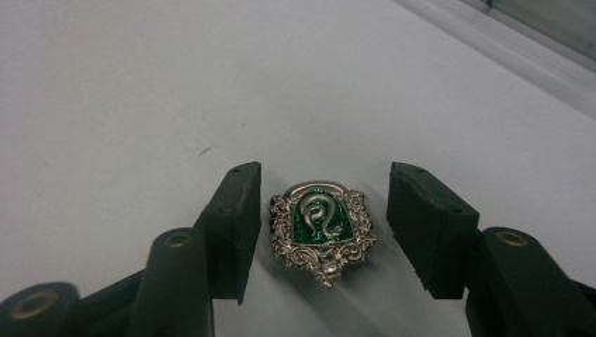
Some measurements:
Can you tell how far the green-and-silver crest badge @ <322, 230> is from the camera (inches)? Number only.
3.9

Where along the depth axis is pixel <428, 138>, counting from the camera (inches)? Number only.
4.9

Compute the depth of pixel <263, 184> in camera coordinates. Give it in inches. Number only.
4.6

